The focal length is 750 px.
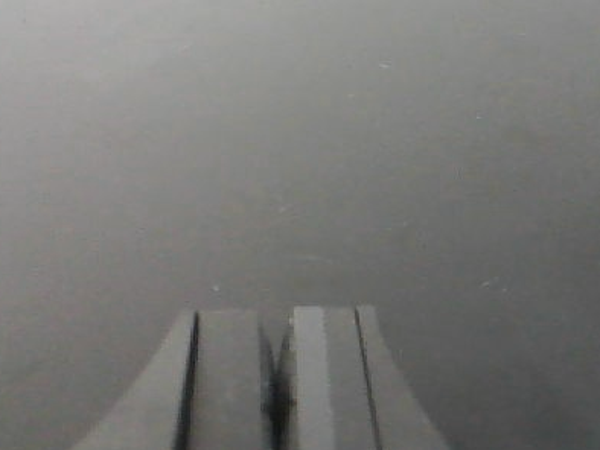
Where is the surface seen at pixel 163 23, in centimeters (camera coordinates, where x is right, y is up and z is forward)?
(-8.7, 12.9, 47.2)

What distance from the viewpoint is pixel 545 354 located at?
0.244 metres

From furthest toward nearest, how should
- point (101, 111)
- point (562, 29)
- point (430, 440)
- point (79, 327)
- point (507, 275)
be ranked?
point (101, 111)
point (562, 29)
point (79, 327)
point (507, 275)
point (430, 440)

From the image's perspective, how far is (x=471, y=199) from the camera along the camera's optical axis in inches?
11.73

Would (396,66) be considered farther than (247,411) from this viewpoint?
Yes

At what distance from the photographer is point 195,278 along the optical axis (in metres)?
0.300

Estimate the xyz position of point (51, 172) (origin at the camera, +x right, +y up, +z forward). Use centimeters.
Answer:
(-12.7, 2.7, 37.8)

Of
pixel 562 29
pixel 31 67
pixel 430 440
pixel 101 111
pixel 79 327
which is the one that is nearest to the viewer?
pixel 430 440

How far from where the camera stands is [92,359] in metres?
0.282

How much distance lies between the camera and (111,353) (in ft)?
0.926

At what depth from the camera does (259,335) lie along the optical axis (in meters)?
0.106

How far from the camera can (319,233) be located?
11.95 inches

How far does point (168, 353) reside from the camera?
0.337 feet

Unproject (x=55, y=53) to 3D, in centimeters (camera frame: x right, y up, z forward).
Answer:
(-15.8, 11.1, 47.7)

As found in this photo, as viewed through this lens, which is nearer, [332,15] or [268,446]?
[268,446]

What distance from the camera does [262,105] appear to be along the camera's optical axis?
0.378 metres

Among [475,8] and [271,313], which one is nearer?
[271,313]

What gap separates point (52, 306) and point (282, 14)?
9.00 inches

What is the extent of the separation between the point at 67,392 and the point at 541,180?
196 millimetres

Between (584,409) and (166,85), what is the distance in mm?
277

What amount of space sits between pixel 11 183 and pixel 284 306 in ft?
0.589

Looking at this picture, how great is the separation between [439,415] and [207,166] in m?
0.166

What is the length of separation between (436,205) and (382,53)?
4.72 inches
